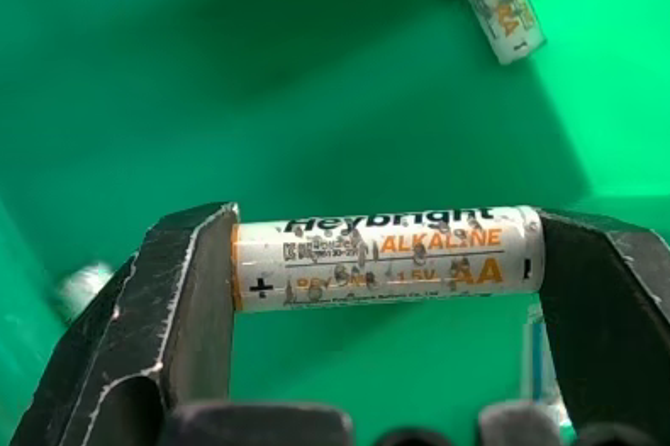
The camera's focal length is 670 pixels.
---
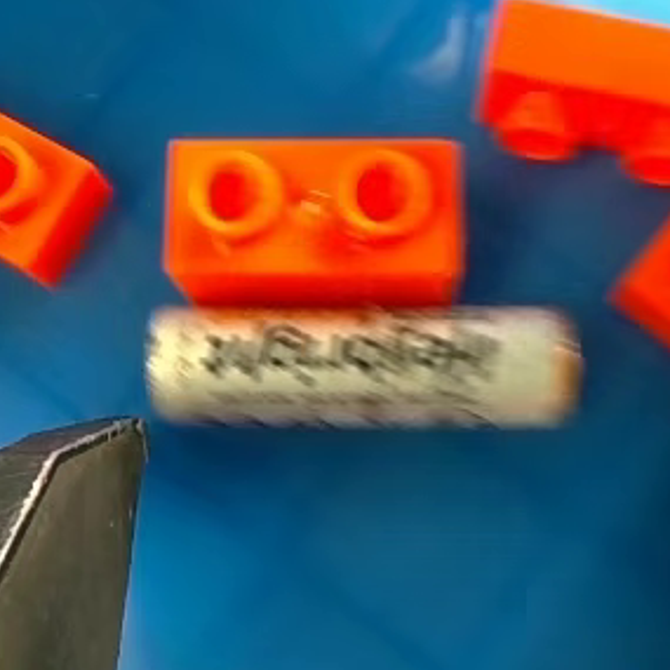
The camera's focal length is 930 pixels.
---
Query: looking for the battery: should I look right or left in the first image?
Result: Right.
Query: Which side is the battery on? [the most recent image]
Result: Right.
